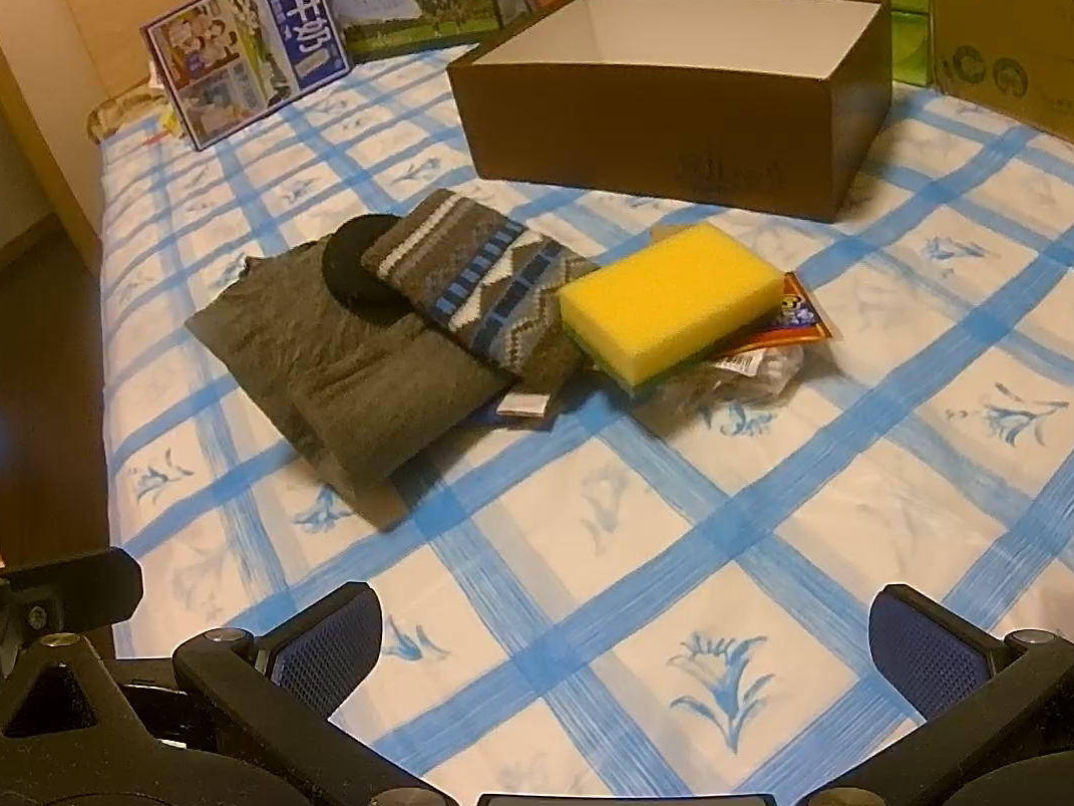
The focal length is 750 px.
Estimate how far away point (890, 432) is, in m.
0.396
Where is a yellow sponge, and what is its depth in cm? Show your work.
Position in the image: (647, 311)
Edge pixels: (582, 346), (753, 254)
Size in the image = √((753 − 582)² + (346 − 254)²) = 194 px
Actual size ≈ 11.3 cm
Distance = focal length × actual size ÷ size in the image = 750 × 11.3 ÷ 194 = 43.7 cm
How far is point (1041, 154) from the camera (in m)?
0.560
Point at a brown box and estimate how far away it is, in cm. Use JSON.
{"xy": [753, 98], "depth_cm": 49.4}
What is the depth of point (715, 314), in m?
0.402
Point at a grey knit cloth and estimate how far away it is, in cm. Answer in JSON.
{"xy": [363, 392], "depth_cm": 39.0}
